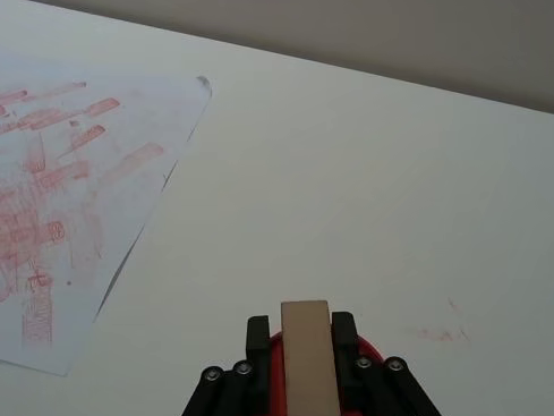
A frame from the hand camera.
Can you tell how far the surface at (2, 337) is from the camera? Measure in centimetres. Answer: 20.4 cm
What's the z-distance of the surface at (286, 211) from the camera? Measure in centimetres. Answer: 24.4 cm
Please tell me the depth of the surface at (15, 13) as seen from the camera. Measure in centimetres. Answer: 36.7 cm
